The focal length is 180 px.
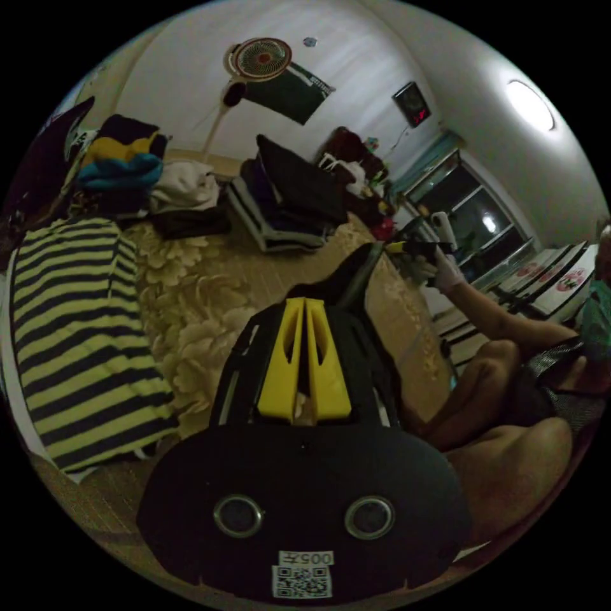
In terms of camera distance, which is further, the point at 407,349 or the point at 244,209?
the point at 407,349

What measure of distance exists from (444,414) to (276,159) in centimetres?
97.5

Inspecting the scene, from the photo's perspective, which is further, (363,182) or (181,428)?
(363,182)

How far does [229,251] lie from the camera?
0.451m

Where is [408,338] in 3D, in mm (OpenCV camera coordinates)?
(516, 143, 839)

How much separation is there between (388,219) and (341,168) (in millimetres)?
1143

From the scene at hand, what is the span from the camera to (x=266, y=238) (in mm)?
485

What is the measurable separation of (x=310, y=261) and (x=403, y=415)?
672 mm

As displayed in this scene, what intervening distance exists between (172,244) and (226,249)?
0.150 metres

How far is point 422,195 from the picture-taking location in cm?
269.1

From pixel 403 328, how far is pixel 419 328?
253mm

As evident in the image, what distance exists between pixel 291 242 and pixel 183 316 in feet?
1.299

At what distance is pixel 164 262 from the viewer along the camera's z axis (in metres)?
0.328

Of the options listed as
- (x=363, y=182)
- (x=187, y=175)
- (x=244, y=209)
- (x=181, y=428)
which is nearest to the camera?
(x=181, y=428)

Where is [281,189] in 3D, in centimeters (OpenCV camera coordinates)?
(-7.1, -31.6, 39.9)

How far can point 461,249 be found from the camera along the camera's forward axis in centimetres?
254.0

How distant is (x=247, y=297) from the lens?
1.375 feet

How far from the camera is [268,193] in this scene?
432mm

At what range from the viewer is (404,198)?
282.7 cm

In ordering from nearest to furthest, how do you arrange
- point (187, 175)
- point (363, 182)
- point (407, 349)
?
point (187, 175), point (407, 349), point (363, 182)

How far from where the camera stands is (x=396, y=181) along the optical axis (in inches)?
110.33

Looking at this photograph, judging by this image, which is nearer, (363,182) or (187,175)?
(187,175)

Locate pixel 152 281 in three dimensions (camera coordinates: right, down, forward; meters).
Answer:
(-0.339, -0.064, 0.296)
